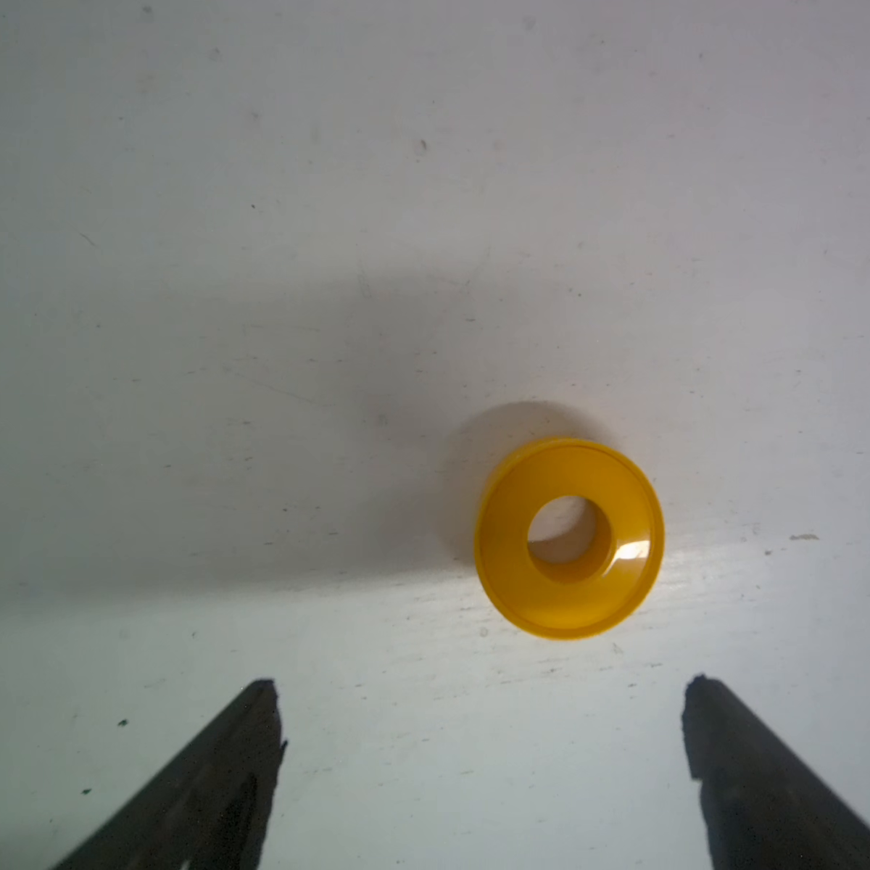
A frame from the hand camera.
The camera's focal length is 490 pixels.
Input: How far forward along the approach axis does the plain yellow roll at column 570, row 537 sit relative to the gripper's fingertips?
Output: 64 mm
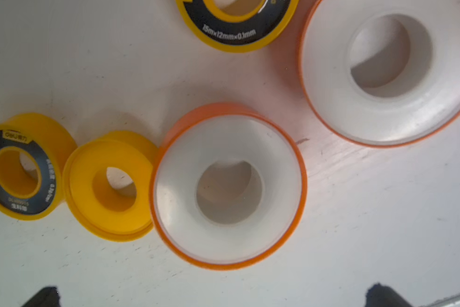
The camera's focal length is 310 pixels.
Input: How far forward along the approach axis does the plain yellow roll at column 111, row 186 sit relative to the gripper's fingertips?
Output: 88 mm
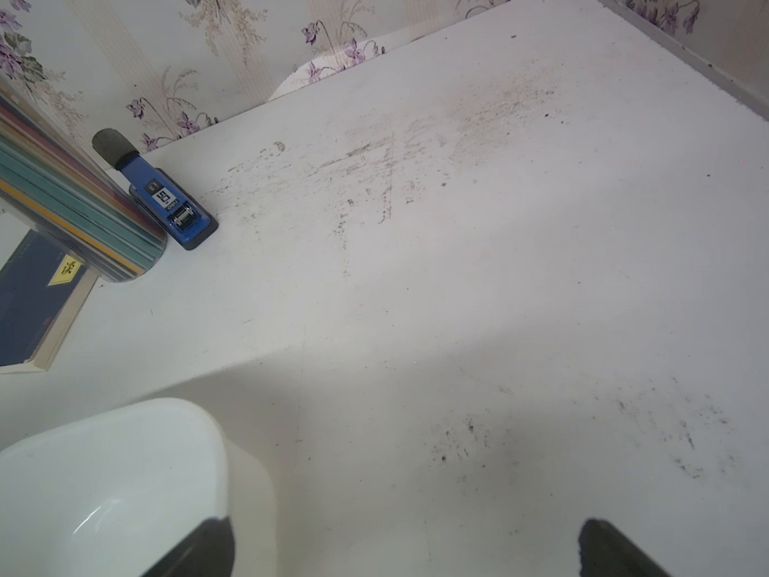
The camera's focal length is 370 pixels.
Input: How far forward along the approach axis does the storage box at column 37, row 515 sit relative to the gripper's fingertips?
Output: 73 mm
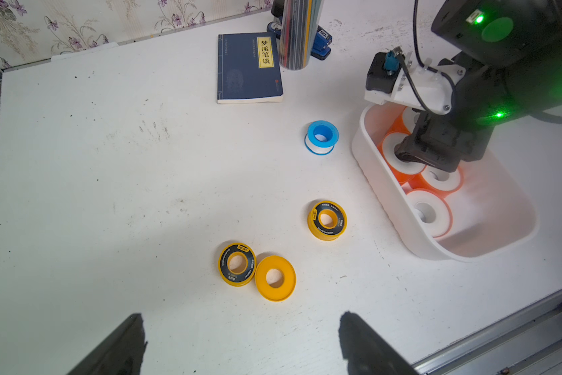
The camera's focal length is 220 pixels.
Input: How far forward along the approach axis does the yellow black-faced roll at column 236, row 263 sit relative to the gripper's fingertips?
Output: 187 mm
